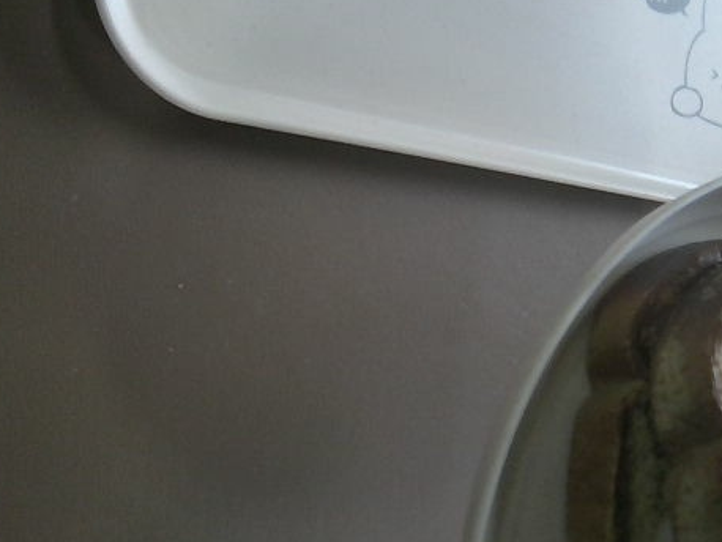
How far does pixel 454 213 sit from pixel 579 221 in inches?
2.26

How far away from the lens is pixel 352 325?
0.236 metres

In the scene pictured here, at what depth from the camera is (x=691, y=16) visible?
0.280 metres

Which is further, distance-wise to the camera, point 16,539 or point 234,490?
point 234,490

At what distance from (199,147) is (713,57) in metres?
0.215

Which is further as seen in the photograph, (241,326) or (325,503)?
(325,503)

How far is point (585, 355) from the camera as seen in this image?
0.544 ft

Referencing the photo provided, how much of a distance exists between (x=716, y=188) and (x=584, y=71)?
0.334 ft

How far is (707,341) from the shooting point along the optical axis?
0.132 metres

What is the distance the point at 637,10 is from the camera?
0.875 ft

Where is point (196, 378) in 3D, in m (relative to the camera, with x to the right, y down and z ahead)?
(-0.047, 0.031, 0.215)

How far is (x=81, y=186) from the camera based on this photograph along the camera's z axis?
0.191 m

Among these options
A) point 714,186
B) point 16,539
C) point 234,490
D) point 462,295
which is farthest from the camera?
point 462,295

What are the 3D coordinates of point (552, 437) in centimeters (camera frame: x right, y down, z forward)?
(4.3, 3.7, 16.4)

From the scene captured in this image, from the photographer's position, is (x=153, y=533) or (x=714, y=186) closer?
(x=714, y=186)

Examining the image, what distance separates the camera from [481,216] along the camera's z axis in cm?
25.2

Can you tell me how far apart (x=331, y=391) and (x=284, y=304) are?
3.4 centimetres

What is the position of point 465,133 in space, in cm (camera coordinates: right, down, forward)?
(3.5, -4.6, 24.1)

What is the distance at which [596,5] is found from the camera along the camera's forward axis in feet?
0.844

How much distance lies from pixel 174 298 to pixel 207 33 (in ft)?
0.240

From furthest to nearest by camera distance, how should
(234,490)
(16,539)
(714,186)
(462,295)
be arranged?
(462,295) > (234,490) > (16,539) > (714,186)

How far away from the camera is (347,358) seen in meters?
0.237

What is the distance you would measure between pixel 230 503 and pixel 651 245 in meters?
0.144
